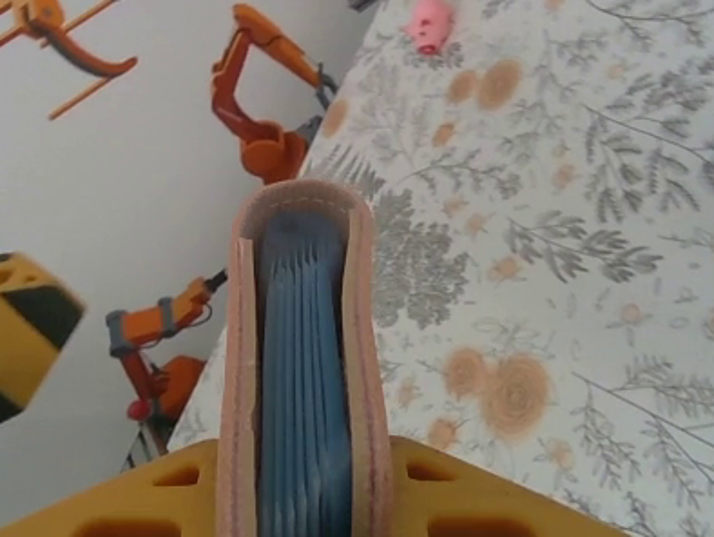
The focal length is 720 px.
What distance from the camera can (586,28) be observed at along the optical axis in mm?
451

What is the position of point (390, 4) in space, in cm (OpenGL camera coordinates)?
(3.2, 25.2, -67.0)

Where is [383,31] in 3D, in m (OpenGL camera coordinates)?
(0.025, 0.222, -0.660)

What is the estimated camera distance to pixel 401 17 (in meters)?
0.644

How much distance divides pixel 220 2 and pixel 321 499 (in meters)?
0.705

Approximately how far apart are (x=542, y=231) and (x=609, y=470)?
140 millimetres

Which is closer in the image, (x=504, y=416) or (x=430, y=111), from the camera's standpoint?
(x=504, y=416)

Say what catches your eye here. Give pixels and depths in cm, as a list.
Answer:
- closed tan leather card holder (307,381): 7.7 cm

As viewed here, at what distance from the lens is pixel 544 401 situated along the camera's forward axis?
386 mm

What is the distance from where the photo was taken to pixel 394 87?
61.2 cm

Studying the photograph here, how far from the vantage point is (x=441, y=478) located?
8.2 cm

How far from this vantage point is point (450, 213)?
496mm

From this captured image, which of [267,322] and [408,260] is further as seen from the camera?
[408,260]

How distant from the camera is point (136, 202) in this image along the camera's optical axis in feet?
2.349

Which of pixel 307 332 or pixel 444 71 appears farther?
pixel 444 71

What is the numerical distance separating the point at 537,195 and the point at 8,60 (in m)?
0.487

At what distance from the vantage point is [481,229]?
46.7cm

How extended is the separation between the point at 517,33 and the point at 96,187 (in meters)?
0.427
